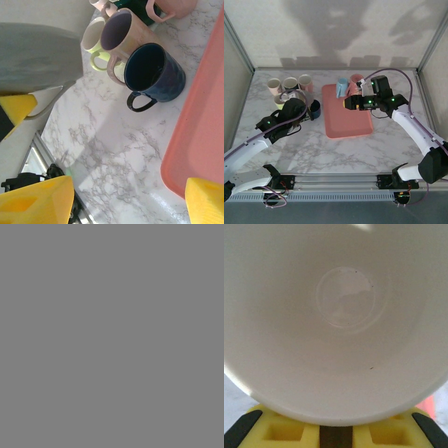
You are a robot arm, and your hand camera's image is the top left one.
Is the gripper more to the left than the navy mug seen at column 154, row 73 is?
yes
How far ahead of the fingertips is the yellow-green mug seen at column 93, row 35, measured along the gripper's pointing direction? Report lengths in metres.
approximately 0.416 m
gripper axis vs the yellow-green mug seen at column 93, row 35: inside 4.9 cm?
no
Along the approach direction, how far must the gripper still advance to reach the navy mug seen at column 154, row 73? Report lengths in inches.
approximately 12.8 in
